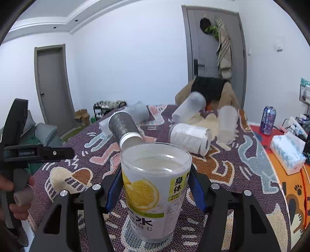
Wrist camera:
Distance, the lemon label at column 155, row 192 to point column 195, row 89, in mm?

about 1010 mm

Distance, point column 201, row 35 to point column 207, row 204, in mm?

about 1863 mm

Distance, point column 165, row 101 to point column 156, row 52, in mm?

about 790 mm

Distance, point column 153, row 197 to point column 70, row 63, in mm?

about 3001 mm

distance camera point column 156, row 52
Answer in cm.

about 145.1 cm

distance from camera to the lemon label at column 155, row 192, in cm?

about 7.8 cm

